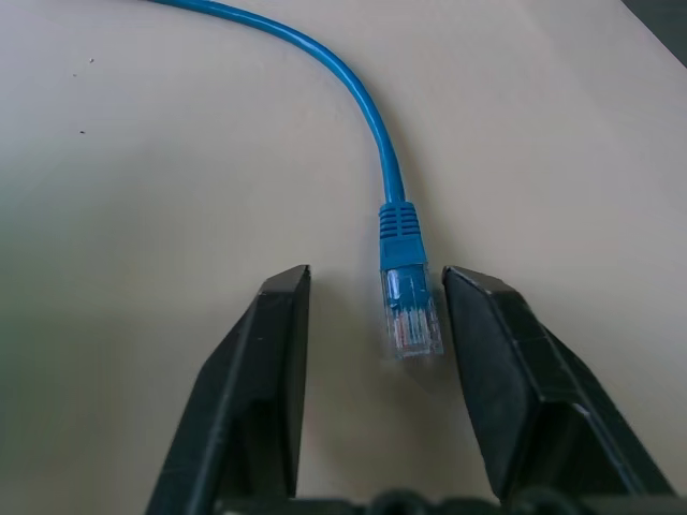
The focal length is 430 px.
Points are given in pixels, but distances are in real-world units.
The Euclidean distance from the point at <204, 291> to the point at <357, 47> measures 10.2 centimeters.
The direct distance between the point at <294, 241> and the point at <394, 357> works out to 4.0 centimeters.
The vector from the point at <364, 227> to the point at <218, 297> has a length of 4.2 centimeters.
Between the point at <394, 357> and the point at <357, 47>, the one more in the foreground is the point at <394, 357>.
